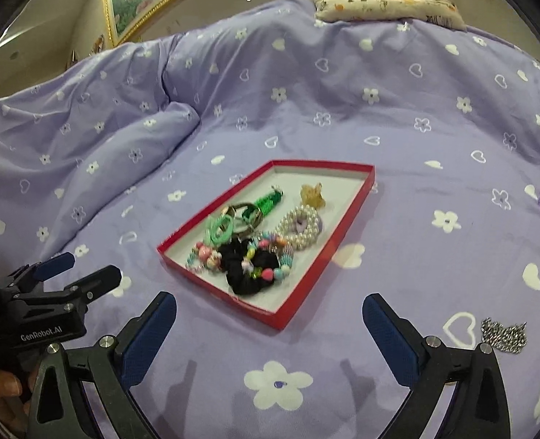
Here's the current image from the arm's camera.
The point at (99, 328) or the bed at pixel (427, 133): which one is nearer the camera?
point at (99, 328)

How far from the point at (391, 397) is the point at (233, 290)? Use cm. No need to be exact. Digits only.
17

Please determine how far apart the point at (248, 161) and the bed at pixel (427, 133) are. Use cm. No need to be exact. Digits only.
42

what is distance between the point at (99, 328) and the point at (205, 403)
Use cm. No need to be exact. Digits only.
17

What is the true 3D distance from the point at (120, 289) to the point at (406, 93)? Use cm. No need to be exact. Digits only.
67

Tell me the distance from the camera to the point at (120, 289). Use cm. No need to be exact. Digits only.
23

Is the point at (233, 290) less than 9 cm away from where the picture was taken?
no

